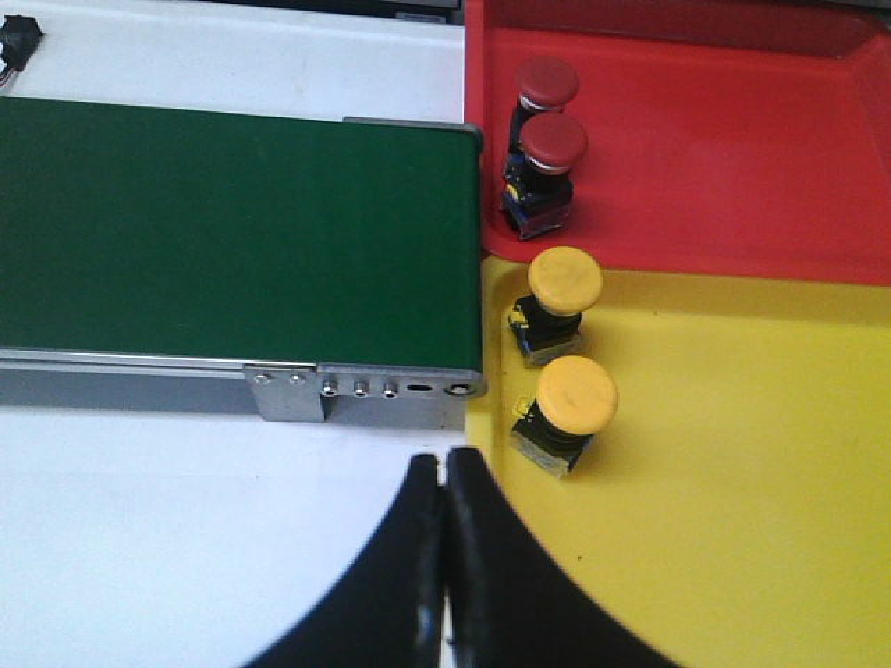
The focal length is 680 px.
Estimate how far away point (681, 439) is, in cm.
38.2
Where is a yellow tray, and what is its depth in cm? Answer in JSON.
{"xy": [721, 515], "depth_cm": 36.3}
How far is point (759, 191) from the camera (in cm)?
47.2
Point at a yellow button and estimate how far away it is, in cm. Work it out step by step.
Position in the image: (577, 395)
Edge pixels: (540, 377), (615, 414)
Span in pixels = √((615 - 540)² + (414 - 377)²) = 84 px
True span ≈ 3.7 cm
Distance = focal length × true span / span in pixels = 680 × 3.7 / 84 = 30.0 cm
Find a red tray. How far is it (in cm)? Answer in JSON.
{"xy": [734, 117], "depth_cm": 50.4}
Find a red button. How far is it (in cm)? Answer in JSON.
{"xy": [546, 80], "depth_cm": 40.2}
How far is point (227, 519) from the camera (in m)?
0.348
